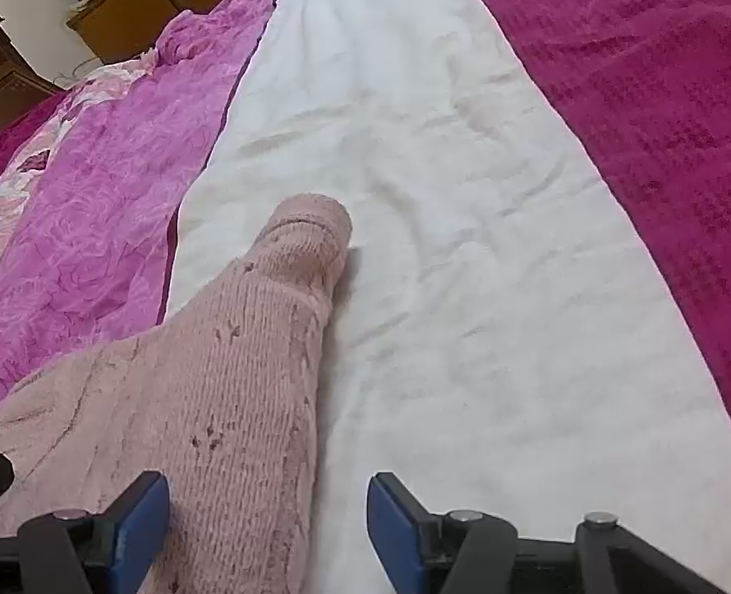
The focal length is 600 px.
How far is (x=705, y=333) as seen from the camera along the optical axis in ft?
0.630

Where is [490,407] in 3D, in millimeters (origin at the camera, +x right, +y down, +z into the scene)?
(46, 39, 216)

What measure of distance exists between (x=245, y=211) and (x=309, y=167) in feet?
0.186

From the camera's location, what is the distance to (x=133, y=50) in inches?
88.13

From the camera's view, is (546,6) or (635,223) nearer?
(635,223)

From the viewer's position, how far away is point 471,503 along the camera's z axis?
18.8 centimetres

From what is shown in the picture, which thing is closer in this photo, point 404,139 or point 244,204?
point 404,139

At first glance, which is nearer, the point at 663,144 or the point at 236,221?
the point at 663,144

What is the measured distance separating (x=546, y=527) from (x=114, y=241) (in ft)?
1.629

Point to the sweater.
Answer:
[218, 403]

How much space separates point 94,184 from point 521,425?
26.41 inches

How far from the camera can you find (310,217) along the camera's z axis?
11.77 inches

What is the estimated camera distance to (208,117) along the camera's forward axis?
0.651 metres

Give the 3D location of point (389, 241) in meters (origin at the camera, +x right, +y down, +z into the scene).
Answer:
(0.013, -0.029, 0.322)

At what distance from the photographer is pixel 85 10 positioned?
7.012ft

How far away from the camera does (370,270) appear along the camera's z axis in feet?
1.017

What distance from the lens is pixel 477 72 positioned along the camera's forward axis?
0.411 m

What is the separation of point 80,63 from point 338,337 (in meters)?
2.392

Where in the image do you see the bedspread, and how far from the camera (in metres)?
(636, 174), 0.268 metres
